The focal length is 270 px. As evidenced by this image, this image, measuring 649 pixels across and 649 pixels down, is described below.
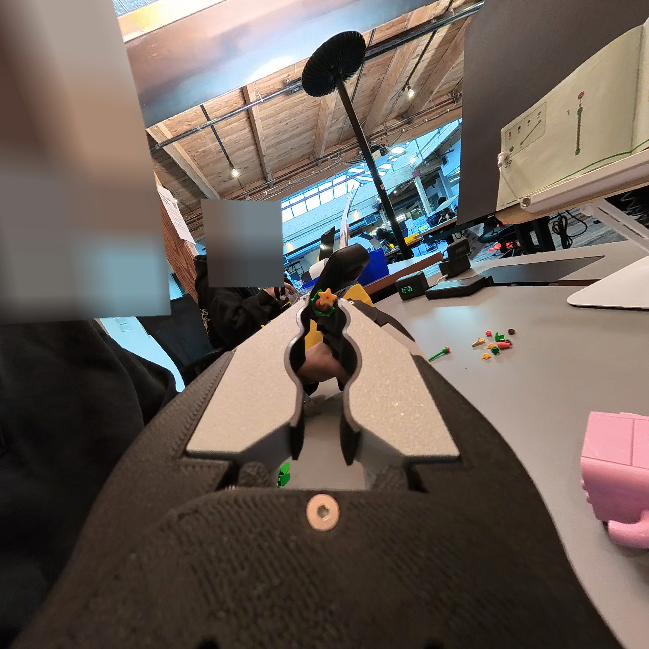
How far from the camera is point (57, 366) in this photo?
268 mm

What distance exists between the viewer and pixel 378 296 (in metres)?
0.993

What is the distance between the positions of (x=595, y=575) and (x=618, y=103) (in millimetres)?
342

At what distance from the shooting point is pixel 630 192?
132.2 centimetres

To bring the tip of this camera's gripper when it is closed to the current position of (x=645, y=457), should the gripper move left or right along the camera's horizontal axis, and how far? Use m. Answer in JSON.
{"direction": "right", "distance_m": 0.139}

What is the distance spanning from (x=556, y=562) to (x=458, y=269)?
0.822m

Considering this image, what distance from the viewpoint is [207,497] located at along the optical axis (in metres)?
0.052

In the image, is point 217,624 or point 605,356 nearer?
point 217,624

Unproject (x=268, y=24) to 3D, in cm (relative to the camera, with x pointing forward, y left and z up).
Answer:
(189.7, 38.7, 208.7)

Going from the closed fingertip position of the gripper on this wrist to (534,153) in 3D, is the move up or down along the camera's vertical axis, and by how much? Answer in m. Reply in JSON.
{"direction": "up", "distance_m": 0.178}

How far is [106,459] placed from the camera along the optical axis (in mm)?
264

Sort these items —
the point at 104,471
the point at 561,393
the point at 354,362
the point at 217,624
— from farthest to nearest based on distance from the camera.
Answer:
the point at 104,471 → the point at 561,393 → the point at 354,362 → the point at 217,624

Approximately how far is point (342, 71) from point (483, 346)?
199.3 cm

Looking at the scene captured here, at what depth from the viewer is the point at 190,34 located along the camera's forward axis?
1834mm

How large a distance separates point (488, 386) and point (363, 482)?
15.2 cm

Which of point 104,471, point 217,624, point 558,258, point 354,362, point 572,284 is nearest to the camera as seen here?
point 217,624

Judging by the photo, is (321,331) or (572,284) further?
(572,284)

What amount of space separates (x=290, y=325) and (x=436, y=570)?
0.082 metres

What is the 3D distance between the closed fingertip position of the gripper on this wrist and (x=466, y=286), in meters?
0.498

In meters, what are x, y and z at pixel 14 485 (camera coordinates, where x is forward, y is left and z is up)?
(0.206, 0.234, -0.122)

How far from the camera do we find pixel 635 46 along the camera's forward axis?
0.718 feet

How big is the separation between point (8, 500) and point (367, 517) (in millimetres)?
295

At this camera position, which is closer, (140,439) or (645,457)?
(140,439)

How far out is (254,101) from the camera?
3307 millimetres

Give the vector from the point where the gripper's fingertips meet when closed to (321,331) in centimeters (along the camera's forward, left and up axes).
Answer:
(17.4, 0.4, -2.3)

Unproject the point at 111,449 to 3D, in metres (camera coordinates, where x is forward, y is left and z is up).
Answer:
(0.275, 0.215, -0.126)

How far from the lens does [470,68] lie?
40.1 centimetres
